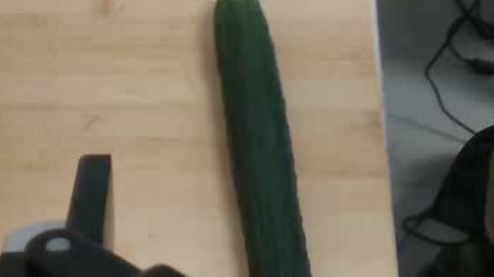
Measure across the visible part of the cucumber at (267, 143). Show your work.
Actual size ≈ 3.7 cm
Edge pixels: (230, 149), (290, 140)
Size in pixels = √((290 − 230)² + (149 − 140)²) = 61 px
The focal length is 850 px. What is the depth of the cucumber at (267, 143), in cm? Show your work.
Distance from the camera = focal length × actual size ÷ size in pixels = 850 × 3.7 ÷ 61 = 51.6 cm
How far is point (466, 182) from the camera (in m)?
1.018
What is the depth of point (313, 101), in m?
0.564
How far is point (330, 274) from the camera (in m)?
0.505
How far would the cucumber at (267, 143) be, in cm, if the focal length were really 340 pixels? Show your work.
Distance from the camera = focal length × actual size ÷ size in pixels = 340 × 3.7 ÷ 61 = 20.6 cm
